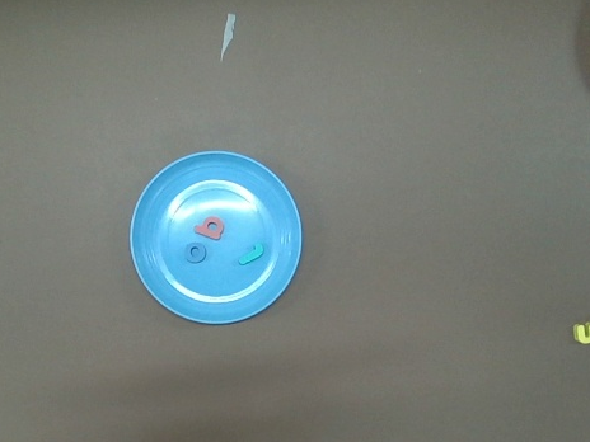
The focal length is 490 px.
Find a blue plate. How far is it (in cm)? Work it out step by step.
Location: (215, 231)
Edges: (215, 151), (215, 323)
Apparent size = 323 - 151 = 172 px
Real size ≈ 19.9 cm
Depth = focal length × real size / apparent size = 490 × 19.9 / 172 = 56.7 cm
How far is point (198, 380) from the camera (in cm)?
60.7
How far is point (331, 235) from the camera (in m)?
0.593
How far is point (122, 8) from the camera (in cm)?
56.7
